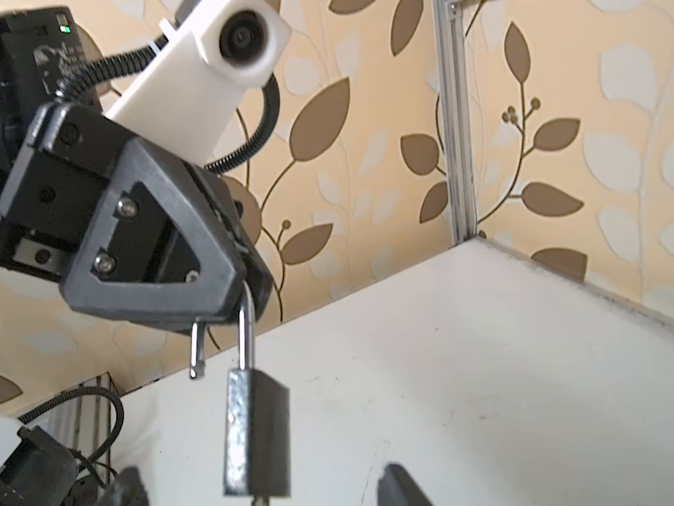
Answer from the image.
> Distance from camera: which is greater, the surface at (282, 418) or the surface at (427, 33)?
The surface at (427, 33)
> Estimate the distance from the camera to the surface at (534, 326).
66.4 cm
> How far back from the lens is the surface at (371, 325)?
71.8 cm
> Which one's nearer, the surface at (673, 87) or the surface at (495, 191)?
The surface at (673, 87)
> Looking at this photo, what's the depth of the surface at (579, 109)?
66.8 cm
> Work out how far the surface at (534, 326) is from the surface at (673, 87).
30.7 cm
